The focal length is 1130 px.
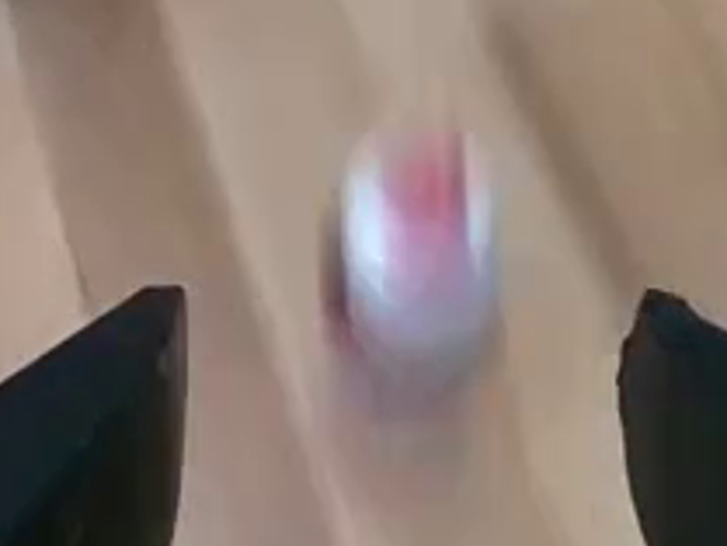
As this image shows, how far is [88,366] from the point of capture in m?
0.086

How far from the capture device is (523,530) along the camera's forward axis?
0.278 metres

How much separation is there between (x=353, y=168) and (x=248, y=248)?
3.9 centimetres

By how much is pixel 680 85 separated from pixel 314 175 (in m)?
0.115

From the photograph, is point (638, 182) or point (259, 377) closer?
point (259, 377)

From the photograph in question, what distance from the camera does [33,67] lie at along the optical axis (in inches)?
12.77

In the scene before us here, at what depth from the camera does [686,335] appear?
97 mm

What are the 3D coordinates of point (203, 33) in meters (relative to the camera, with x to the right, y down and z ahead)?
(-0.049, -0.073, 0.334)

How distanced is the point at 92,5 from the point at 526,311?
0.523ft

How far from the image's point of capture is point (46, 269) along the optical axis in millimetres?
298

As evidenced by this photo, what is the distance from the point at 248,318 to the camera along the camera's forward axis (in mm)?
296

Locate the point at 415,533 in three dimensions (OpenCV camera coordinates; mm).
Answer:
(12, 61, 276)

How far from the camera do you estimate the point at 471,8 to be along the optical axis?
0.345m

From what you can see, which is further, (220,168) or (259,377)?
(220,168)

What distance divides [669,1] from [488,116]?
0.249ft

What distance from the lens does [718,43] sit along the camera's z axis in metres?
0.346

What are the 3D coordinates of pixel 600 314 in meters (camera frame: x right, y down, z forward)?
(0.062, 0.010, 0.303)

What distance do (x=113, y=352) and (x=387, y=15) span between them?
26.8 cm

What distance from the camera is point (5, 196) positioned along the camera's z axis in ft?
1.005
